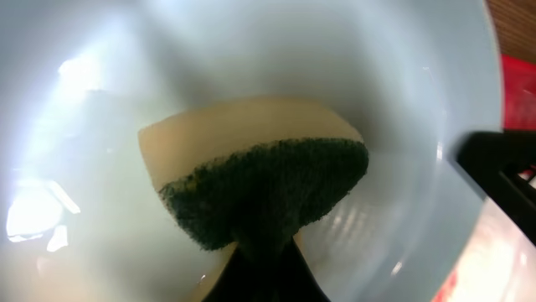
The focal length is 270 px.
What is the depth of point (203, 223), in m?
0.081
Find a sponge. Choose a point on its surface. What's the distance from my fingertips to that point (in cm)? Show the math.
Where the fingertips would meet: pixel (265, 248), depth ~ 9.5 cm
Sponge: pixel (255, 162), depth ~ 8.0 cm
Ahead = object depth - fingertip depth = 8.0 - 9.5 = -1.5 cm
Right of the fingertips ~ -0.3 cm
Down from the fingertips ~ -3.1 cm
Total distance = sqrt(ahead**2 + right**2 + down**2) = sqrt((-1.5)**2 + (-0.3)**2 + (-3.1)**2) = 3.5 cm
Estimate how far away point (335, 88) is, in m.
0.100
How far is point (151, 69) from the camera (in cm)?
8.4
